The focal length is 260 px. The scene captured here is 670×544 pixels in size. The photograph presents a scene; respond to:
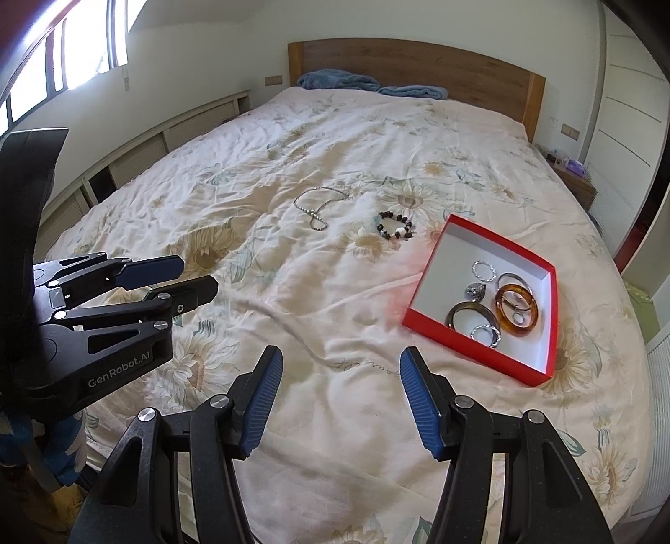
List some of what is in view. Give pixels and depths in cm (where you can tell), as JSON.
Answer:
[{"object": "dark bangle", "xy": [467, 316]}, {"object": "amber bangle", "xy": [518, 310]}, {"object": "red box", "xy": [423, 289], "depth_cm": 33.3}, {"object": "beaded bracelet", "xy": [396, 226]}, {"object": "silver chain necklace", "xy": [316, 207]}]

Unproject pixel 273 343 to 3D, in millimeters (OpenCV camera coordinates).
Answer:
(-75, 65, 276)

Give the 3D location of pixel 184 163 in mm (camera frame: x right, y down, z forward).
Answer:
(-547, -424, 706)

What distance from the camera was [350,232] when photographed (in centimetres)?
41.0

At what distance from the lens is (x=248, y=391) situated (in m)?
0.08

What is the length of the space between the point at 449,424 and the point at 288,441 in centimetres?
18.1

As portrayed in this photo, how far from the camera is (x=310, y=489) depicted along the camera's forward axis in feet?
0.57

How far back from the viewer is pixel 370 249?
1.266ft

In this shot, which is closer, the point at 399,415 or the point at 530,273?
the point at 399,415

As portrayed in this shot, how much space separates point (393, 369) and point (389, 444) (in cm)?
8.5

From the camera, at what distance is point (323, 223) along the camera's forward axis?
0.44 meters

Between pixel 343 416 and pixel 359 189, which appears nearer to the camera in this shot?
pixel 343 416

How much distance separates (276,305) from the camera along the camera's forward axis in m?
0.31

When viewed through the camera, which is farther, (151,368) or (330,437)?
(330,437)

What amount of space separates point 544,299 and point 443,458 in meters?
0.38

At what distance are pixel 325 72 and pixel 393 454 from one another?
5.898 ft

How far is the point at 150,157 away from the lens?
3.822 ft

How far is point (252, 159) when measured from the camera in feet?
2.00
